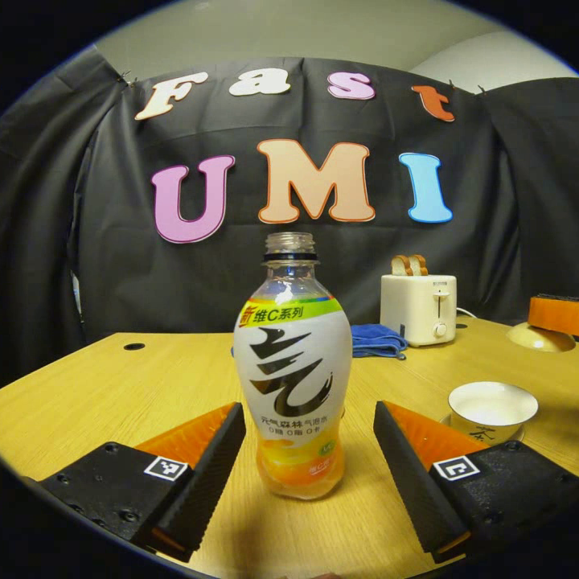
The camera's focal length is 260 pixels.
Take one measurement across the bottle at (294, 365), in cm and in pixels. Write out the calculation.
Actual span: about 5.8 cm
Opposite edges: (235, 361), (349, 369)
Apparent span = sqrt((349 - 235)^2 + (369 - 361)^2) = 114 px
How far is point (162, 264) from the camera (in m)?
0.666
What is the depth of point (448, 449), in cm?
7.9
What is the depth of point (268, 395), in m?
0.116
